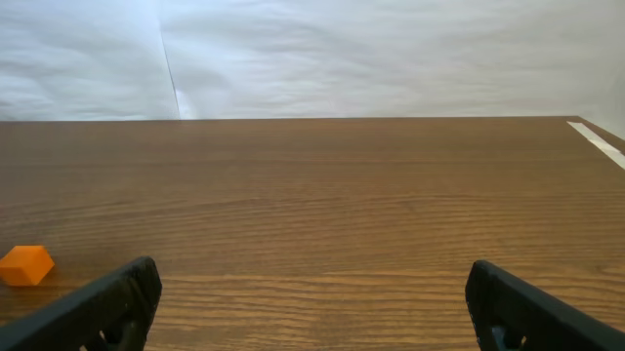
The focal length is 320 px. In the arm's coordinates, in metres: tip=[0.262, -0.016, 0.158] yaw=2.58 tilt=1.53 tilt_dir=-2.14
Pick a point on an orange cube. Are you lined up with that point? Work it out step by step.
Orange cube: pixel (27, 263)
Spot straight below the gripper: below the picture
Offset right in the picture ≈ -0.263 m
Offset up in the picture ≈ 0.137 m
Picture right, in the arm's axes = (cos(yaw), sin(yaw)) = (cos(2.58), sin(2.58)) = (-0.846, 0.533)
Picture up, in the arm's axes = (-sin(yaw), cos(yaw)) = (-0.533, -0.846)
Move = offset right × picture right + offset up × picture up = -0.263 × (-0.846, 0.533) + 0.137 × (-0.533, -0.846) = (0.149, -0.256) m
New position = tip + move = (0.262, -0.016) + (0.149, -0.256) = (0.411, -0.272) m
Distance to move = √(0.149² + (-0.256)²) = 0.296 m
Lined up (within 0.02 m)? 0.296 ≥ 0.02, so no
